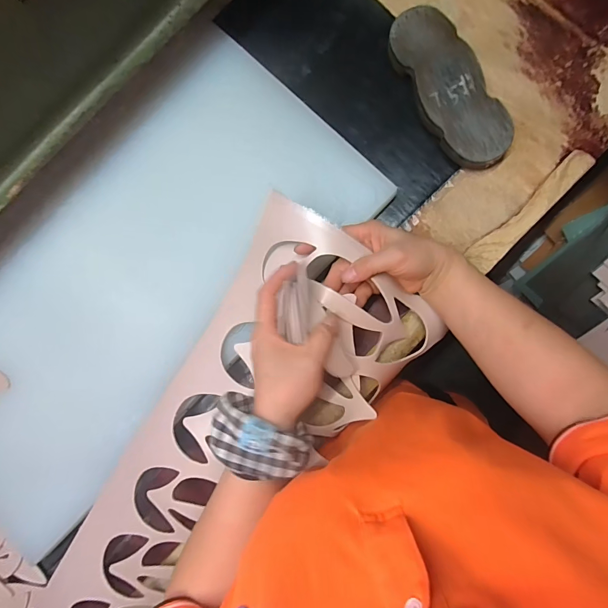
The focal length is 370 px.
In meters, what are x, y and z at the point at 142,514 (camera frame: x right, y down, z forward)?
(-0.182, 0.238, 0.427)

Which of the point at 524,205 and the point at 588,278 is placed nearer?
the point at 524,205

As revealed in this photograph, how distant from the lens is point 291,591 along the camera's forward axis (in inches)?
8.15

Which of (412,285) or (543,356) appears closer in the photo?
(543,356)

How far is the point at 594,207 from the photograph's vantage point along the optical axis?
536 millimetres

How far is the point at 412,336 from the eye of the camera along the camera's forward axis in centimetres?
40.4

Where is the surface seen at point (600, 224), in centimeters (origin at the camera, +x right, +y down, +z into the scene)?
(43.5, -11.7, 51.8)

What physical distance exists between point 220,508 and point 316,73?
0.491 meters

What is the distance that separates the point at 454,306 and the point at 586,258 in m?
0.308

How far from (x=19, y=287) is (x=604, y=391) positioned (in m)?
0.613

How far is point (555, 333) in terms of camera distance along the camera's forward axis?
32.2 centimetres

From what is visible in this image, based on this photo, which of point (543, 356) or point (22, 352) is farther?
point (22, 352)

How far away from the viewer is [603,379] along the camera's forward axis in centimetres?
29.5

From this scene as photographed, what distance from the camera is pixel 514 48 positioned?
426 mm

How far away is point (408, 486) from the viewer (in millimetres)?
244

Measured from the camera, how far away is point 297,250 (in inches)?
14.38

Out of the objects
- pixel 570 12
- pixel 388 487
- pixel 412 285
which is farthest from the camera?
pixel 570 12

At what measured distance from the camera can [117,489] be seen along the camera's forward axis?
0.413 metres

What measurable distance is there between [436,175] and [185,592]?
0.480 meters

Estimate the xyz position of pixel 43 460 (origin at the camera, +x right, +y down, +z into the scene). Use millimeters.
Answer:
(-322, 194, 474)

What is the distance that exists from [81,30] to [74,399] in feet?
1.340

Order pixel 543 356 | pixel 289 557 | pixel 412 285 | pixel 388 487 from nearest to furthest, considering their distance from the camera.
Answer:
pixel 289 557, pixel 388 487, pixel 543 356, pixel 412 285

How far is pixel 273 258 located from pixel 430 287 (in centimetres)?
16.6
